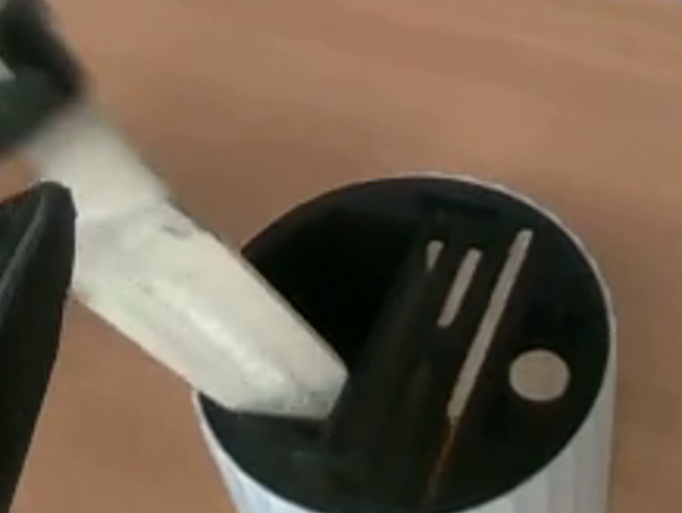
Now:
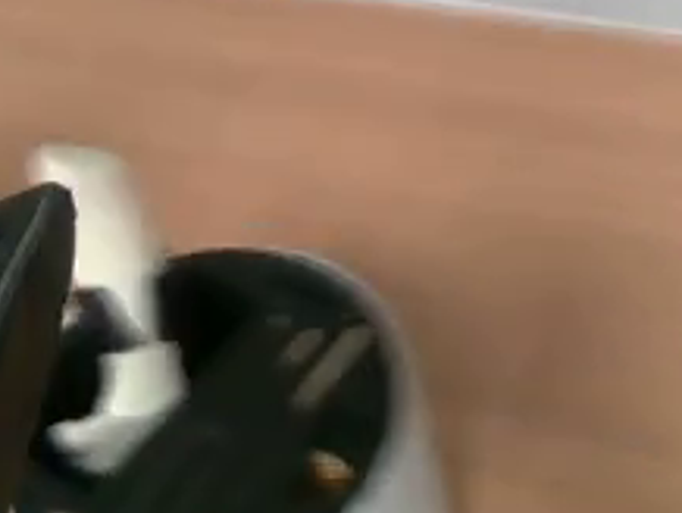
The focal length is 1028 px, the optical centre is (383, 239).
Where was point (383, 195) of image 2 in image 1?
[530, 176]
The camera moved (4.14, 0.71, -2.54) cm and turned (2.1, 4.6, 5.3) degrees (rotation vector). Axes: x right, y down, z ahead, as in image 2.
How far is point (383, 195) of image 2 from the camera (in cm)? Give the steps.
Same point in image 1: (530, 176)
Lens distortion: small
Corrected for the turn = (530, 176) rotated by (-2.1, -4.6, -5.3) degrees = (442, 205)
Parallax in x = 442 − 383 = 59 px
Pixels from centre = 442 − 383 = 59 px
Depth = (focal length × move right − pixels from centre × move ahead) / parallax = (1028 × 4.14 − 59 × (-2.54)) / 59 = (4255.92 − (-149.86)) / 59 = 4405.78 / 59 = 74.7 cm
